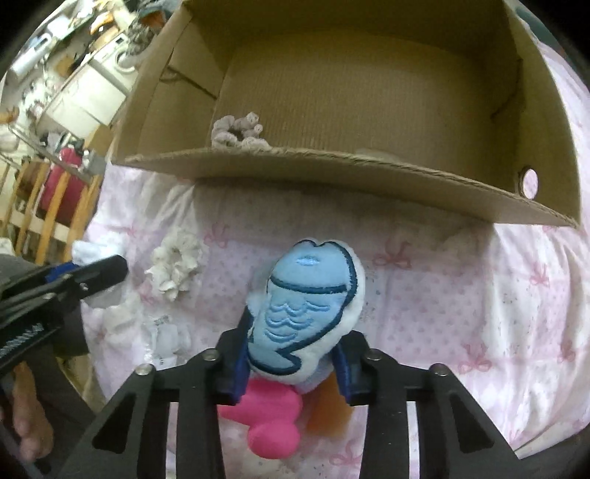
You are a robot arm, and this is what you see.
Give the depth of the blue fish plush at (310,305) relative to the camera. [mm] 85 mm
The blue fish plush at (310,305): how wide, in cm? 3.8 cm
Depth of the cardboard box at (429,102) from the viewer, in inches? 5.1 in
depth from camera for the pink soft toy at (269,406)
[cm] 9.1 cm
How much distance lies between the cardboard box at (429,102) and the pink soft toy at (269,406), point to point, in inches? 9.4 in
